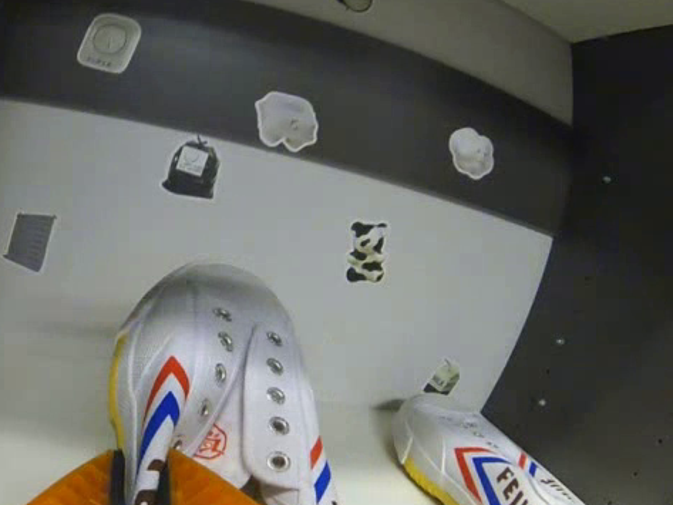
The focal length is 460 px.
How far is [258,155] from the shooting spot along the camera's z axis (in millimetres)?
294

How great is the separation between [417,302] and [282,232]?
13.1 centimetres

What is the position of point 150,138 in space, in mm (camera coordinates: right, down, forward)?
(-115, -84, 263)

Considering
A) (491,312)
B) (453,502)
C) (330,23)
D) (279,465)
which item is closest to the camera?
(279,465)

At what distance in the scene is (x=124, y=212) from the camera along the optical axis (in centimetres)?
26.9

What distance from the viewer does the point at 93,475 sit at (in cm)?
9.8

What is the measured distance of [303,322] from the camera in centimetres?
33.4

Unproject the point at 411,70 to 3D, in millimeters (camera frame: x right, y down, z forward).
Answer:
(68, -148, 317)

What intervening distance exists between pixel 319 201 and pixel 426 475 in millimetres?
216

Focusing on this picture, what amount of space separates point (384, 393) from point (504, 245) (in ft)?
0.566

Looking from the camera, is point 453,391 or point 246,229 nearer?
point 246,229

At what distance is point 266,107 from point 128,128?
0.305 feet

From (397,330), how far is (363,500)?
0.159m

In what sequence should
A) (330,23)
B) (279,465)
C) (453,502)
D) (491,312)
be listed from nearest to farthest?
(279,465) < (453,502) < (330,23) < (491,312)

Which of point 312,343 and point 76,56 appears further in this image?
point 312,343

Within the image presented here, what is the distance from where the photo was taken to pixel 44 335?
0.269 m

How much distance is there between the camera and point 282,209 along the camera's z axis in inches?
12.13

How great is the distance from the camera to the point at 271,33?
0.276m

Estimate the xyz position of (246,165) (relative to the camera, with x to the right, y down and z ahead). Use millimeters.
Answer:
(-57, -65, 293)

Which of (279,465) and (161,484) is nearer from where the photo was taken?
(161,484)

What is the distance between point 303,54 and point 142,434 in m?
0.277

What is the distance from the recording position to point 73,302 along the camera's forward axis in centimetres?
27.1

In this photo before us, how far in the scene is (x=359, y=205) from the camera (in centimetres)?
32.6
